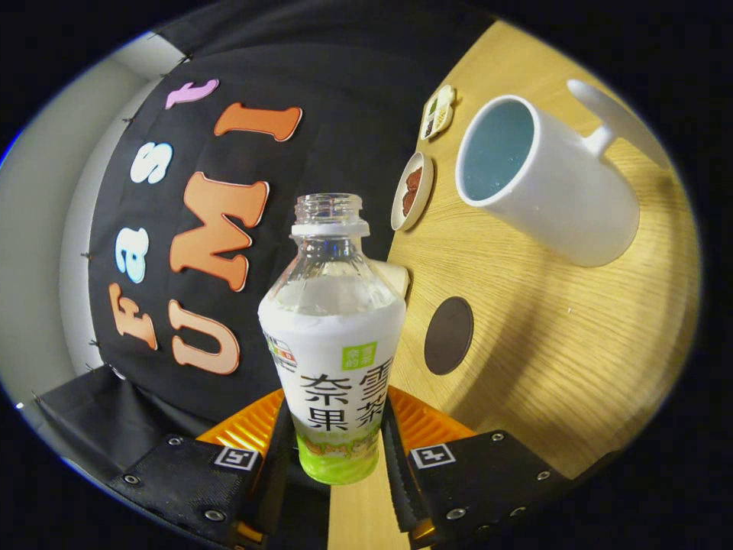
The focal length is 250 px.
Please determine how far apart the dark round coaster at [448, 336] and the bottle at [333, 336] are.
21.4 cm.
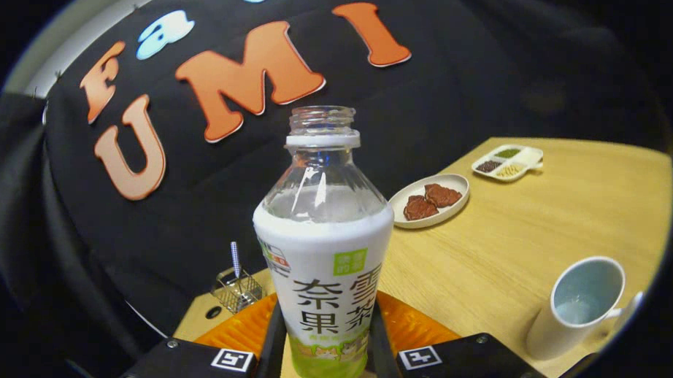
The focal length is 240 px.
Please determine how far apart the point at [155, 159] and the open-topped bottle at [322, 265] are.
66.5 cm.
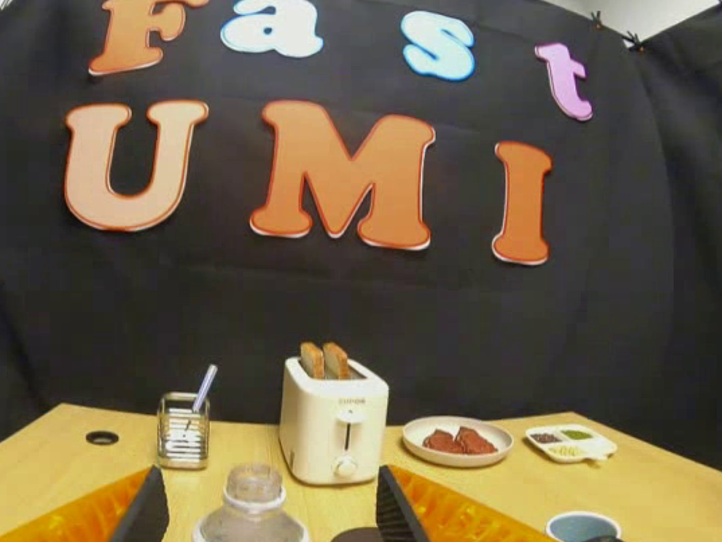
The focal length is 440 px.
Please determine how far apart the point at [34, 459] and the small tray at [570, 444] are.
82.3 cm.
